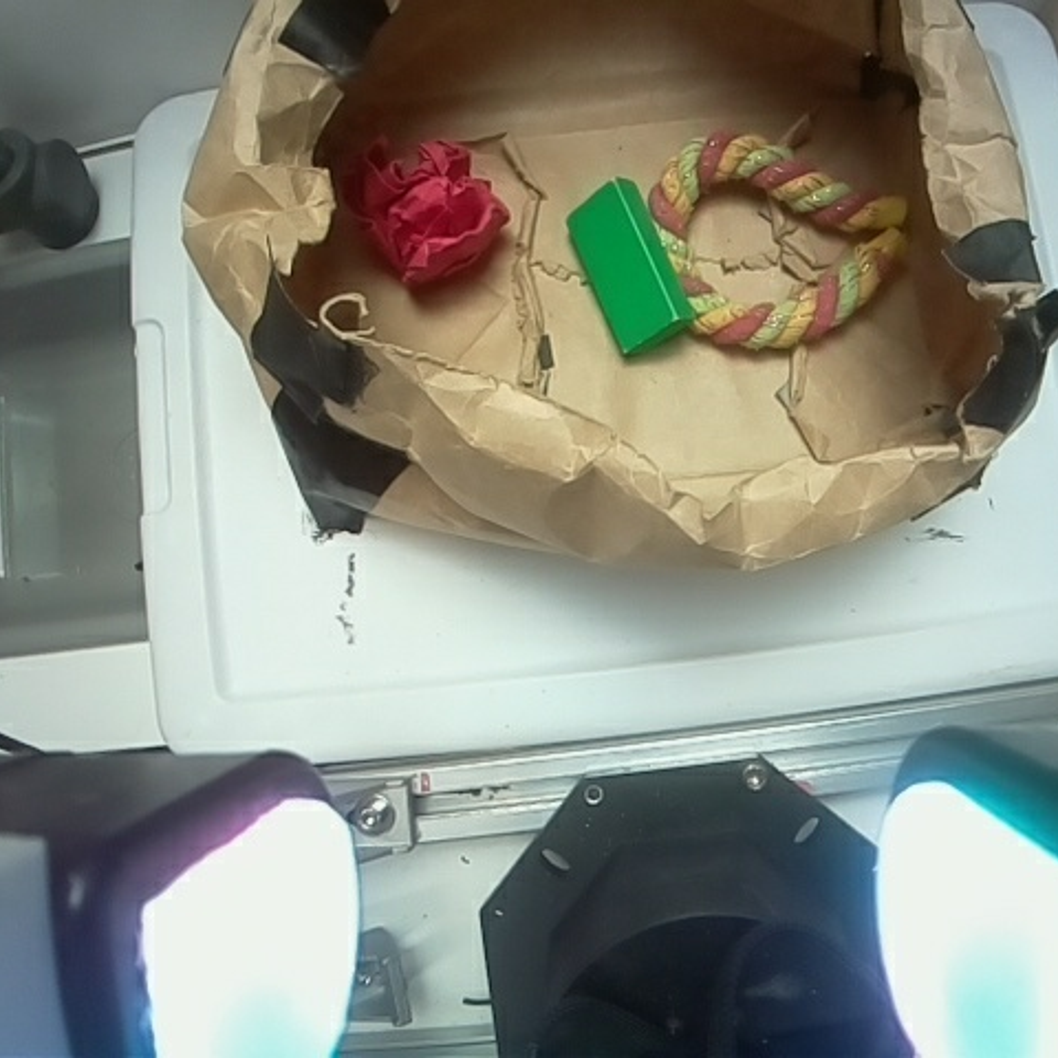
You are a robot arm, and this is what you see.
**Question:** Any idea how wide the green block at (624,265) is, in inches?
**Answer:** about 1.3in

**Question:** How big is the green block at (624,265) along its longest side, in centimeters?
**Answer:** about 6.3cm

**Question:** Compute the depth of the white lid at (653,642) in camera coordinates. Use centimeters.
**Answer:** about 27.5cm

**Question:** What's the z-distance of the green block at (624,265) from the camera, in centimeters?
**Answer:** about 27.3cm

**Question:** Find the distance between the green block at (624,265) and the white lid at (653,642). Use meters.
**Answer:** about 0.143m

